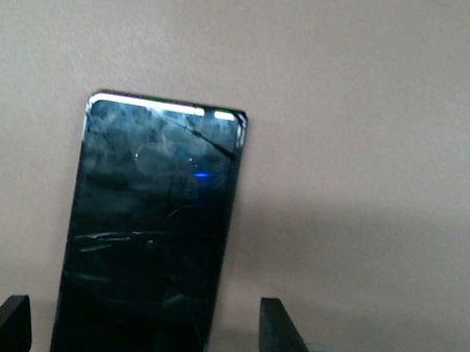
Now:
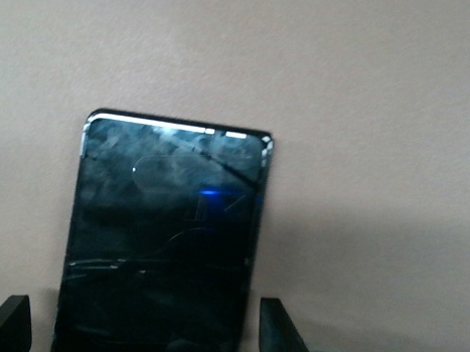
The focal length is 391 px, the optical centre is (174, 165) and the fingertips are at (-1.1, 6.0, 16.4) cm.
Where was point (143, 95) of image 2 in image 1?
[137, 78]
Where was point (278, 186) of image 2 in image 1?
[252, 160]
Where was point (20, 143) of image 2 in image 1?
[28, 121]
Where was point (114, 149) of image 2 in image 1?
[112, 124]
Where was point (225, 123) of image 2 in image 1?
[207, 102]
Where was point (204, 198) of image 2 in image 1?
[189, 166]
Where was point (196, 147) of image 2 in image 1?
[182, 123]
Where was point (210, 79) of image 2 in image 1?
[195, 66]
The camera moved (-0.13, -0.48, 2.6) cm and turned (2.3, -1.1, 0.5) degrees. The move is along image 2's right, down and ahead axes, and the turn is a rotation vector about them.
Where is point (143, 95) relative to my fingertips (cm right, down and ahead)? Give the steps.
In image 1: (137, 78)
Lens distortion: small
Without the rotation = (137, 78) rotated by (-2.3, 1.1, -0.5) degrees = (144, 95)
Parallax in x = 144 − 143 = 1 px, too small to triangulate
Estimated depth ≈ 15.9 cm
Right of the camera = (x − centre x) × depth ÷ focal length = (143 − 174) × 15.9 ÷ 391 = -1.3 cm
Down from the camera = (y − centre y) × depth ÷ focal length = (95 − 165) × 15.9 ÷ 391 = -2.8 cm
From the fingertips = (right, down, depth) − fingertips = (-1.3, -2.8, 15.9) − (-1.1, 6.0, 16.4) = (-0.2, -8.8, -0.5) cm
Would the fingertips close on that exact spot? no
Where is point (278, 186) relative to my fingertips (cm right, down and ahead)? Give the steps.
In image 1: (252, 160)
Lens distortion: small
Without the rotation = (252, 160) rotated by (-2.3, 1.1, -0.5) degrees = (260, 175)
Parallax in x = 260 − 278 = -18 px
Pixels from centre = 260 − 174 = 86 px
Depth = (focal length × move right − pixels from centre × move ahead) ÷ parallax = (391 × (-0.13) − 86 × 2.6) ÷ (-18) = (-50.83 − 223.6) ÷ (-18) = -274.43 ÷ (-18) = 15.2 cm
Right of the camera = (x − centre x) × depth ÷ focal length = (278 − 174) × 15.2 ÷ 391 = 4.0 cm
Down from the camera = (y − centre y) × depth ÷ focal length = (186 − 165) × 15.2 ÷ 391 = 0.8 cm
From the fingertips = (right, down, depth) − fingertips = (4.0, 0.8, 15.2) − (-1.1, 6.0, 16.4) = (5.1, -5.2, -1.2) cm
Would the fingertips close on that exact spot? no
